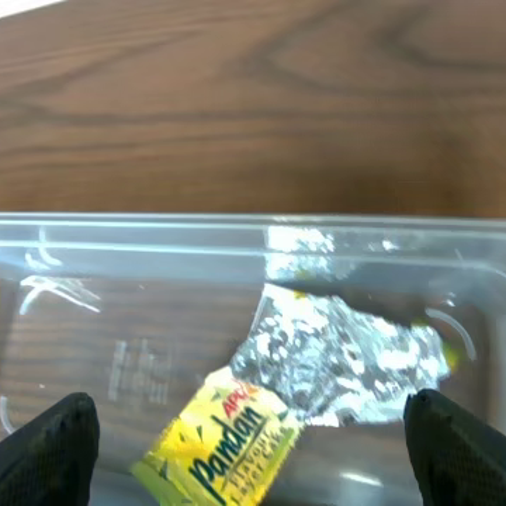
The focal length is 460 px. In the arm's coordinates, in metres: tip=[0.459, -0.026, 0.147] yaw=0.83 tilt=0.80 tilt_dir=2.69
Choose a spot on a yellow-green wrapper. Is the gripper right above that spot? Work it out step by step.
Yellow-green wrapper: at (219, 443)
Going straight down, the gripper lands at: (328, 403)
Gap right in the image ≈ -0.048 m
Gap up in the image ≈ -0.018 m
Image right, in the arm's axes = (cos(yaw), sin(yaw)) = (cos(0.83), sin(0.83)) = (0.675, 0.738)
Image up, in the arm's axes = (-sin(yaw), cos(yaw)) = (-0.738, 0.675)
Move = gap right * image right + gap up * image up = -0.048 * (0.675, 0.738) + (-0.018) * (-0.738, 0.675) = (-0.019, -0.048) m
Target = tip + move = (0.459, -0.026) + (-0.019, -0.048) = (0.440, -0.074) m
Distance to move = sqrt((-0.019)^2 + (-0.048)^2) = 0.052 m
Lined up (within 0.02 m)? 0.052 >= 0.02, so no
